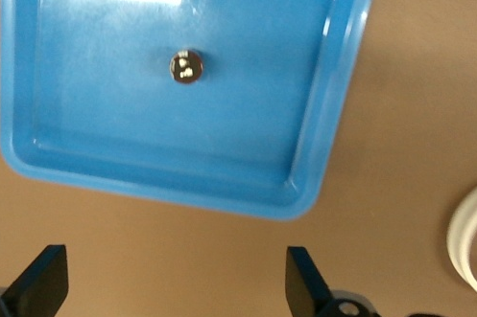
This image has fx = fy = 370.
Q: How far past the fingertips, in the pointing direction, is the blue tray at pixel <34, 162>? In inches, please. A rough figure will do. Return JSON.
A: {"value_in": 9}
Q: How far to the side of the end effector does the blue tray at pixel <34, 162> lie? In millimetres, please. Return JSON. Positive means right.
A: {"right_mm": -165}
